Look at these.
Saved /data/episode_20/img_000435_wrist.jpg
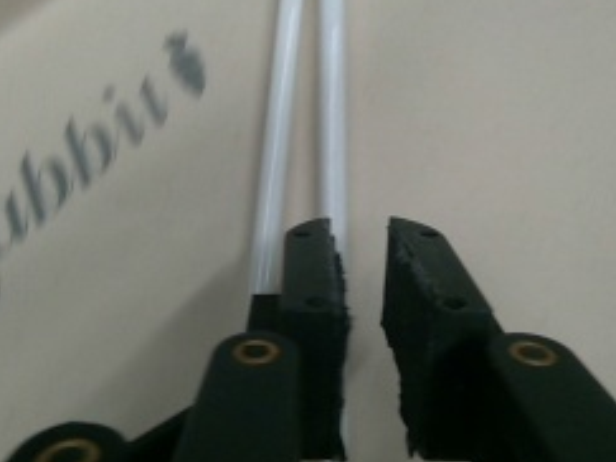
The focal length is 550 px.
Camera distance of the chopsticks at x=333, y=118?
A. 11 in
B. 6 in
B
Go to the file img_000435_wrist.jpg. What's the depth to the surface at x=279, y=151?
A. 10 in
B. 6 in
B
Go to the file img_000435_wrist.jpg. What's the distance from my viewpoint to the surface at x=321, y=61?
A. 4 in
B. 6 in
B
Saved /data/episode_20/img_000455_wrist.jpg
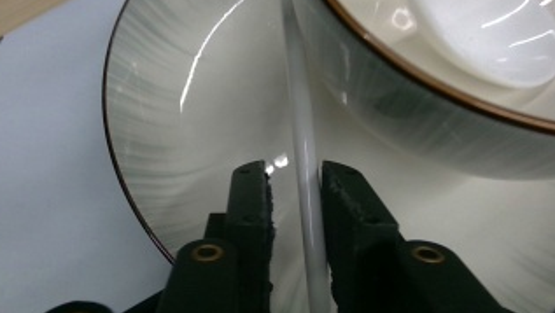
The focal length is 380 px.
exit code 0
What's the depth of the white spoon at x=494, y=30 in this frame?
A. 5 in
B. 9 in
A
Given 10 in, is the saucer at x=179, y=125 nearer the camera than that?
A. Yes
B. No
A
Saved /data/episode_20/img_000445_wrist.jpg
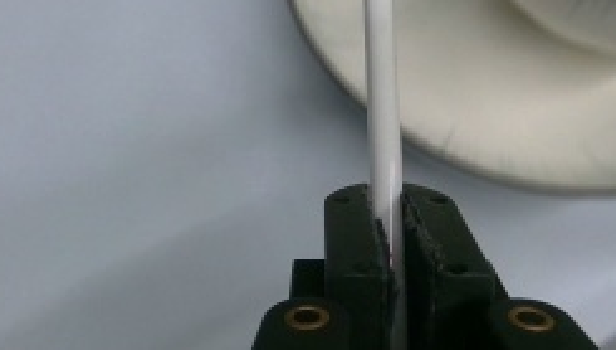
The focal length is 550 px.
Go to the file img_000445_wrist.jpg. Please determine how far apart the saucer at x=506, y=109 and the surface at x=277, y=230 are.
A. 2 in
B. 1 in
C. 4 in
C
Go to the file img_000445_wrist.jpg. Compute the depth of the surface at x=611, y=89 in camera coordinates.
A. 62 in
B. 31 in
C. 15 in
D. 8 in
D
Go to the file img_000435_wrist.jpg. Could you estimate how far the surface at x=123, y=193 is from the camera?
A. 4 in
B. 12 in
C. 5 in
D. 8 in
C
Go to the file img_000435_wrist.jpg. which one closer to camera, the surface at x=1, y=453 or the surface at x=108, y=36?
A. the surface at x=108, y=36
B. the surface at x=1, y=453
B
